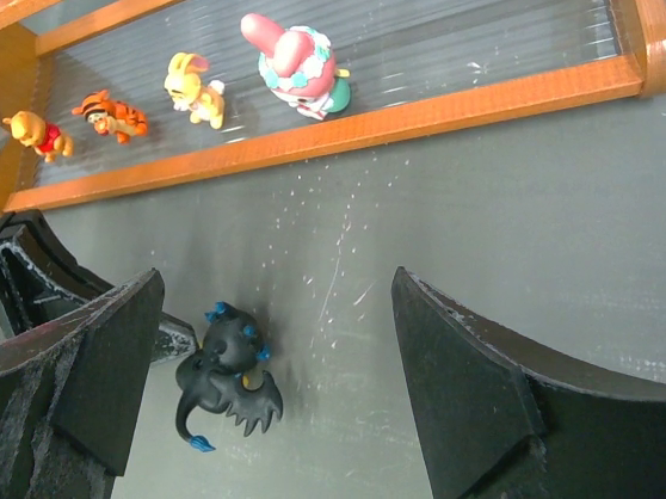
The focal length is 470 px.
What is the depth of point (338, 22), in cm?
32.9
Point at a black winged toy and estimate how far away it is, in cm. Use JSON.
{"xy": [210, 376], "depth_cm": 25.7}
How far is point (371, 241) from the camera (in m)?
0.280
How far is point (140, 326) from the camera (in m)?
0.127
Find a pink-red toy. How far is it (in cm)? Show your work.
Pixel: (297, 68)
Opposite edges: (272, 20), (328, 112)
Apparent span = √((328 - 272)² + (112 - 20)²) = 108 px
Real span ≈ 6.3 cm
Distance from the camera = focal length × real span / apparent span = 470 × 6.3 / 108 = 27.4 cm
